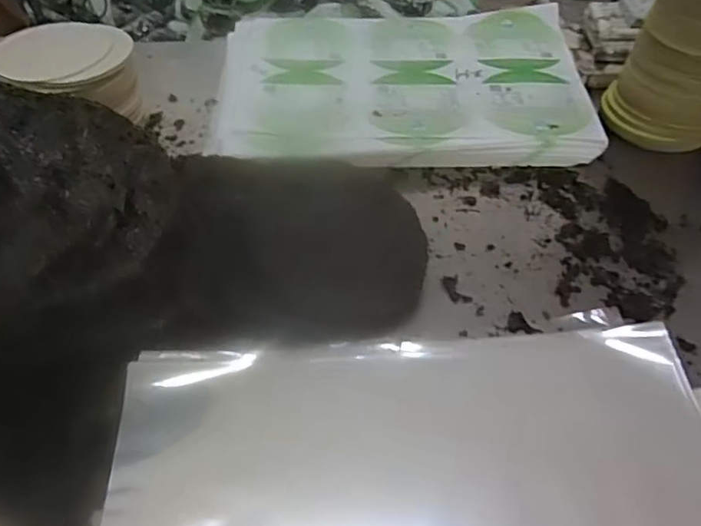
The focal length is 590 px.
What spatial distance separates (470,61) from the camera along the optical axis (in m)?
0.887

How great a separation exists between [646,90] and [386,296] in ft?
1.537

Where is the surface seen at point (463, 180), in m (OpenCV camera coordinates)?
(0.145, -0.105, 0.759)

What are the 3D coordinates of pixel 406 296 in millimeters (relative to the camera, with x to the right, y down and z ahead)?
(62, 38, 651)

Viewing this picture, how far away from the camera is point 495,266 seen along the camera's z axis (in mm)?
666

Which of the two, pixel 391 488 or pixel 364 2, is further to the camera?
pixel 364 2

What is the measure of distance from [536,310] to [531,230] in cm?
11.7

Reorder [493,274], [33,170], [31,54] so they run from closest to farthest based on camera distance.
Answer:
[33,170], [493,274], [31,54]

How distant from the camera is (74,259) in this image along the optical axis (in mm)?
427

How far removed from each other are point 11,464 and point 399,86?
66.0 centimetres

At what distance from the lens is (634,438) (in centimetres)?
51.4

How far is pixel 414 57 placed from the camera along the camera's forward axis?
2.938 feet

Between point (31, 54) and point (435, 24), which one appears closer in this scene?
point (31, 54)

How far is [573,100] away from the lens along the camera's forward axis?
31.39 inches

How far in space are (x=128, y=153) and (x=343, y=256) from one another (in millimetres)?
251

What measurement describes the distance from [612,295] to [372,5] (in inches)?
45.91

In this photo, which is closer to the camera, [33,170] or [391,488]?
[33,170]

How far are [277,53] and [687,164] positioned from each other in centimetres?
61.1

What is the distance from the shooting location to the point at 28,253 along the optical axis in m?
0.416

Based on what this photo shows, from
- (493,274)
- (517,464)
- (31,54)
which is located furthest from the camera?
(31,54)

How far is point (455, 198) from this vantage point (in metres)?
0.736

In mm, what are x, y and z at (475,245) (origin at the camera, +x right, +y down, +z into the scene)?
(146, -20, 686)

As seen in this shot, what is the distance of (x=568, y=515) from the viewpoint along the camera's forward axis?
52.4 centimetres
